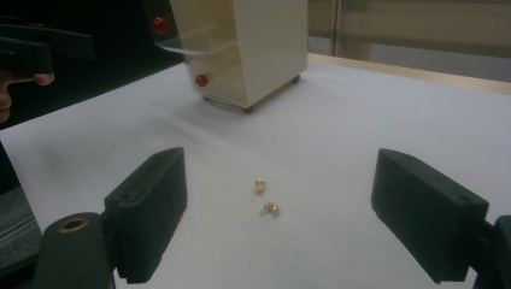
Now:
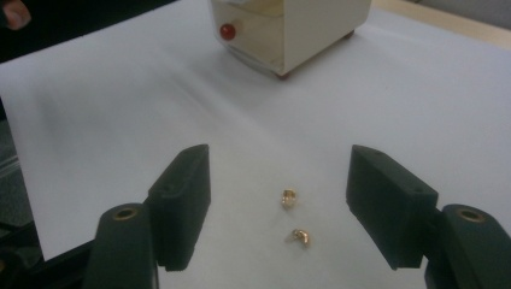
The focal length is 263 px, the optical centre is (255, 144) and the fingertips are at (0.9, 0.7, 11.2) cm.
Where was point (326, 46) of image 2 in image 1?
[278, 86]
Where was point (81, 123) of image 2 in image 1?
[80, 161]
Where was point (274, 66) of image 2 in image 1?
[239, 102]
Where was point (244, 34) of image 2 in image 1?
[214, 81]
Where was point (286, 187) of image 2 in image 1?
[256, 178]
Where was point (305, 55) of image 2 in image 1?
[263, 93]
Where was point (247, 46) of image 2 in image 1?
[218, 91]
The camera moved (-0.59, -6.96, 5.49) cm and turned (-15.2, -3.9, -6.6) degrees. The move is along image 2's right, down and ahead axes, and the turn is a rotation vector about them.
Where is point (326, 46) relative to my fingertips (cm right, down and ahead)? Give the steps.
Match in image 1: (278, 86)
Lens distortion: small
With the camera's turn undone = (278, 86) rotated by (15.2, 3.9, 6.6) degrees = (311, 10)
Shift in y = 10 - 46 = -36 px
Pixels from centre = 10 - 144 = -134 px
Depth = (focal length * move down - pixels from centre * move ahead) / shift = (263 * (-6.96) - (-134) * 5.49) / (-36) = (-1830.48 - (-735.66)) / (-36) = -1094.82 / (-36) = 30.4 cm
Right of the camera = (x - centre x) * depth / focal length = (326 - 255) * 30.4 / 263 = 8.2 cm
Down from the camera = (y - centre y) * depth / focal length = (46 - 144) * 30.4 / 263 = -11.3 cm
From the fingertips = (right, down, depth) - fingertips = (8.2, -11.3, 30.4) - (0.9, 0.7, 11.2) = (7.3, -12.0, 19.2) cm
Between the fingers? no
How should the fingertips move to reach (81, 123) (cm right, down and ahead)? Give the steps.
Match in image 1: (80, 161)
Lens distortion: small
With the camera's turn undone = (80, 161) rotated by (15.2, 3.9, 6.6) degrees = (104, 72)
Shift in y = 72 - 123 = -51 px
Pixels from centre = 72 - 144 = -72 px
Depth = (focal length * move down - pixels from centre * move ahead) / shift = (263 * (-6.96) - (-72) * 5.49) / (-51) = (-1830.48 - (-395.28)) / (-51) = -1435.2 / (-51) = 28.1 cm
Right of the camera: about -18.7 cm
Down from the camera: about -2.3 cm
From the fingertips = (right, down, depth) - fingertips = (-18.7, -2.3, 28.1) - (0.9, 0.7, 11.2) = (-19.6, -3.0, 16.9) cm
Between the fingers? no
